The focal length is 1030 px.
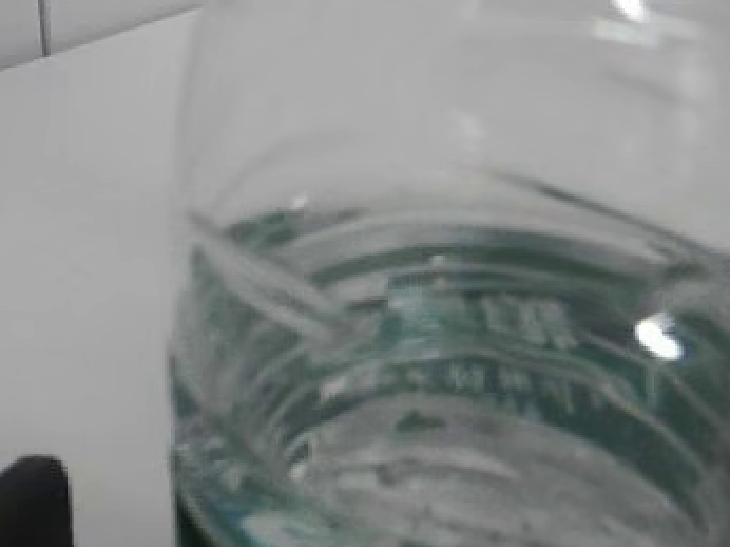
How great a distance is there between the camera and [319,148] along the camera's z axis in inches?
13.37

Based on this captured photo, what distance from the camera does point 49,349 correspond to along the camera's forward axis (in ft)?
0.78

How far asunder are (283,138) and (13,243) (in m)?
0.10

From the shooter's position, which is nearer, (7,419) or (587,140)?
(7,419)

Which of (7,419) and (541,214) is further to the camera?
(541,214)

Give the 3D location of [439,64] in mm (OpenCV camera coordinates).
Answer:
(31, -85, 419)

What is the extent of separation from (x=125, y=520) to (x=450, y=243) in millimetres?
130

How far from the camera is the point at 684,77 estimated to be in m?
0.42

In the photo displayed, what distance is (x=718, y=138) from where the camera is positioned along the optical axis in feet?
1.22

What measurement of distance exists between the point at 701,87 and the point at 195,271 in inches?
9.52

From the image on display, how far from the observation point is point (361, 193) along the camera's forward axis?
31.5 cm

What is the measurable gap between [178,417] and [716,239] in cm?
17.1

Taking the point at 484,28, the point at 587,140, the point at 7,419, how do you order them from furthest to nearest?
the point at 484,28, the point at 587,140, the point at 7,419

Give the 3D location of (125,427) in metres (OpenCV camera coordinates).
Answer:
(-0.049, 0.032, 0.217)

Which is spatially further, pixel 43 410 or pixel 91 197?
pixel 91 197

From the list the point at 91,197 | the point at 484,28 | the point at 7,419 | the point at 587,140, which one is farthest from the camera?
the point at 484,28

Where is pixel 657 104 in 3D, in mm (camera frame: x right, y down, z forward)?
(112, -65, 395)

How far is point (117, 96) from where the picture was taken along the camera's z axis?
1.199 ft

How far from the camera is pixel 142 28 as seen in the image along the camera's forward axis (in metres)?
0.43

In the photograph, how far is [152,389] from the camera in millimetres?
228

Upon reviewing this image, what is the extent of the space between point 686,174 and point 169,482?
0.699 ft

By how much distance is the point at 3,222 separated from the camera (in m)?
0.28

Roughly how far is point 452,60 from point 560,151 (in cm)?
9.0
